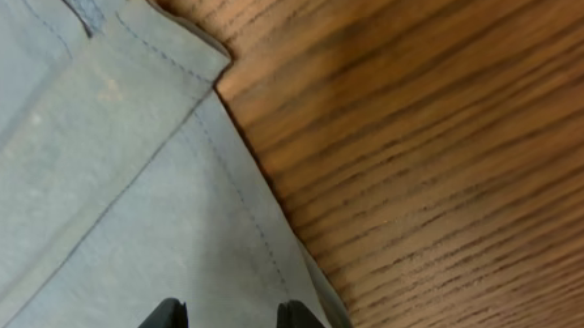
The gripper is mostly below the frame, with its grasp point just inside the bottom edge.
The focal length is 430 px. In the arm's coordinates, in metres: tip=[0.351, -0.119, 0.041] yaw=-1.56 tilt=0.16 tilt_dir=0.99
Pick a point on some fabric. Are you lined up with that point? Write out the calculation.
Fabric: pixel (43, 199)
Spot straight below the gripper: (249, 223)
Offset right in the picture ≈ -0.074 m
Offset up in the picture ≈ 0.004 m
Picture right, in the arm's axes = (cos(yaw), sin(yaw)) = (cos(-1.56), sin(-1.56)) = (0.011, -1.000)
Picture up, in the arm's axes = (-sin(yaw), cos(yaw)) = (1.000, 0.011)
Move = offset right × picture right + offset up × picture up = -0.074 × (0.011, -1.000) + 0.004 × (1.000, 0.011) = (0.003, 0.074) m
New position = tip + move = (0.351, -0.119) + (0.003, 0.074) = (0.354, -0.045) m
Length of the move = √(0.003² + 0.074²) = 0.074 m
Lined up (within 0.02 m)? 0.074 ≥ 0.02, so no
